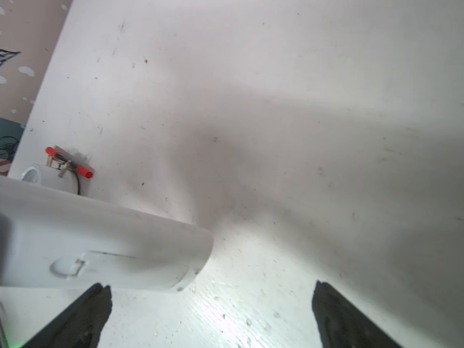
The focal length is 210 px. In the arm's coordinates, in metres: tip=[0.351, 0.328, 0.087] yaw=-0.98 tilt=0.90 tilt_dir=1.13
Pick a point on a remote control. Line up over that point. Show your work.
Remote control: at (93, 245)
Where the gripper would land: (262, 270)
Gap right in the image ~ -0.042 m
Gap up in the image ~ 0.020 m
Image right, in the arm's axes = (cos(yaw), sin(yaw)) = (cos(-0.98), sin(-0.98)) = (0.557, -0.830)
Image up, in the arm's axes = (-sin(yaw), cos(yaw)) = (0.830, 0.557)
Move = gap right * image right + gap up * image up = -0.042 * (0.557, -0.830) + 0.020 * (0.830, 0.557) = (-0.007, 0.046) m
Target = tip + move = (0.351, 0.328) + (-0.007, 0.046) = (0.344, 0.374) m
Distance to move = sqrt((-0.007)**2 + 0.046**2) = 0.047 m
Lined up before moving (within 0.02 m)? 0.047 >= 0.02, so no
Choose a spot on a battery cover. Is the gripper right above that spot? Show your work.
Battery cover: at (135, 267)
Where the gripper would land: (262, 270)
Gap right in the image ~ -0.040 m
Gap up in the image ~ 0.008 m
Image right, in the arm's axes = (cos(yaw), sin(yaw)) = (cos(-0.98), sin(-0.98)) = (0.557, -0.830)
Image up, in the arm's axes = (-sin(yaw), cos(yaw)) = (0.830, 0.557)
Move = gap right * image right + gap up * image up = -0.040 * (0.557, -0.830) + 0.008 * (0.830, 0.557) = (-0.016, 0.038) m
Target = tip + move = (0.351, 0.328) + (-0.016, 0.038) = (0.335, 0.366) m
Distance to move = sqrt((-0.016)**2 + 0.038**2) = 0.041 m
Lined up (within 0.02 m)? 0.041 >= 0.02, so no
